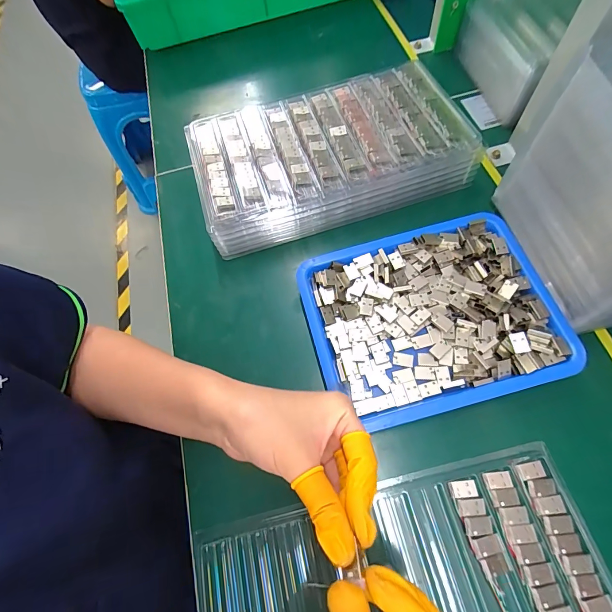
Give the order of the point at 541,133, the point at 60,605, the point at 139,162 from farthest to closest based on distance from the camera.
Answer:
the point at 139,162, the point at 541,133, the point at 60,605

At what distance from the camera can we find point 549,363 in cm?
29.2

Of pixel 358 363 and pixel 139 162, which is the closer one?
pixel 358 363

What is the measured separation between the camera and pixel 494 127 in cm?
43.9

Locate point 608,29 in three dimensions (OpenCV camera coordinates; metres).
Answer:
(0.242, -0.221, 0.280)

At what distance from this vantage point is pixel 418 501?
27.7 centimetres

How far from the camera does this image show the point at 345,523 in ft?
0.604

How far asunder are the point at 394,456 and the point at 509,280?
0.190m

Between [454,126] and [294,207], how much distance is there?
19.4cm

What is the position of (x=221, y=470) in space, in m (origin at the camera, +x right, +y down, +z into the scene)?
(-0.071, 0.138, 0.293)

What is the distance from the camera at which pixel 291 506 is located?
288mm

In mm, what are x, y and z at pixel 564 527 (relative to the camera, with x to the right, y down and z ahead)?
(191, 163, 258)

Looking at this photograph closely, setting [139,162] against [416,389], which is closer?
[416,389]

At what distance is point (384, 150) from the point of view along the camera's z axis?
36.6 cm

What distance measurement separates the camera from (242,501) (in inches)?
11.45

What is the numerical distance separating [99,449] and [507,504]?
1.017 ft

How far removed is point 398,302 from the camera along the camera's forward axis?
338mm

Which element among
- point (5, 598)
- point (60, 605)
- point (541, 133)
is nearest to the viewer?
point (5, 598)

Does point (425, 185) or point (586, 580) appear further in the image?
point (425, 185)

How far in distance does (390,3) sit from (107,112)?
936mm

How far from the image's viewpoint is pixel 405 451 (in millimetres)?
298

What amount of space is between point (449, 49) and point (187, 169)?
0.404 meters

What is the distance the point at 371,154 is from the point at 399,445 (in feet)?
0.940
